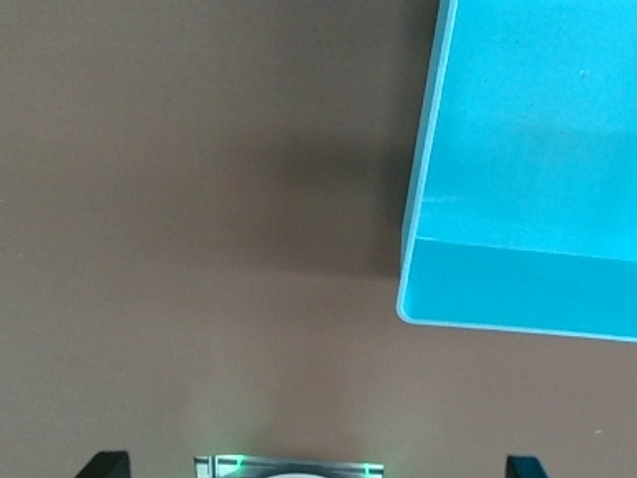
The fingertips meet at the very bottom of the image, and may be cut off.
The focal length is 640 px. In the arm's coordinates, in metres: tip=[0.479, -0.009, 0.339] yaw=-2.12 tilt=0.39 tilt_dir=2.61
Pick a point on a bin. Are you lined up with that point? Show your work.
Bin: at (560, 295)
Where the gripper would land: (341, 95)
Gap right in the picture: about 0.165 m
Gap up in the picture: about -0.141 m
Picture right, in the arm's axes = (cos(yaw), sin(yaw)) = (cos(-2.12), sin(-2.12)) = (-0.522, -0.853)
Picture up, in the arm's axes = (-sin(yaw), cos(yaw)) = (0.853, -0.522)
Move = gap right * picture right + gap up * picture up = 0.165 * (-0.522, -0.853) + (-0.141) * (0.853, -0.522) = (-0.206, -0.067) m
New position = tip + move = (0.479, -0.009) + (-0.206, -0.067) = (0.273, -0.076) m
Length of the move = sqrt((-0.206)^2 + (-0.067)^2) = 0.217 m
Lined up (within 0.02 m)? 0.217 >= 0.02, so no
